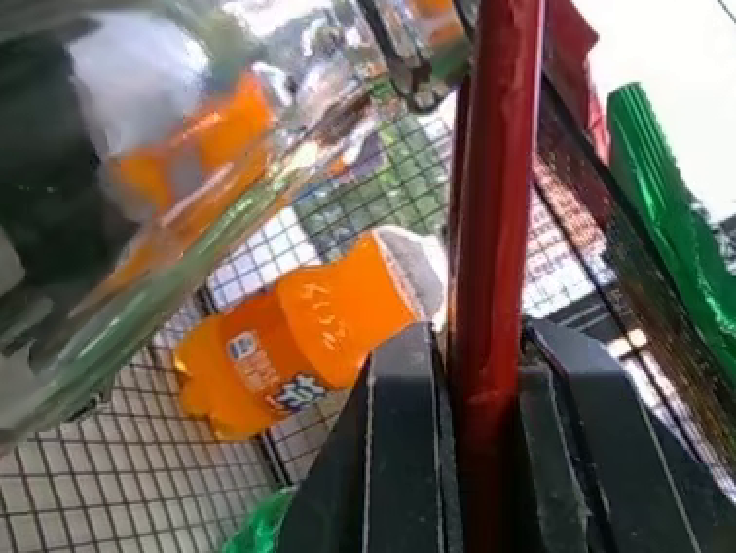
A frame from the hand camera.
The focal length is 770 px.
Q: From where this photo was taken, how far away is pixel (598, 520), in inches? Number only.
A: 2.5
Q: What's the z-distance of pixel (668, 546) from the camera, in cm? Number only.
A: 6.0
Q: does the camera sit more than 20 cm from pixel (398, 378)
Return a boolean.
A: False
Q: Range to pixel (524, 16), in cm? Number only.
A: 7.0
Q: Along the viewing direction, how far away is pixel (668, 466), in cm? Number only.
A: 6.6
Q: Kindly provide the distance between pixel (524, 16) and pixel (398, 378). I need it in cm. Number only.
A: 3.7
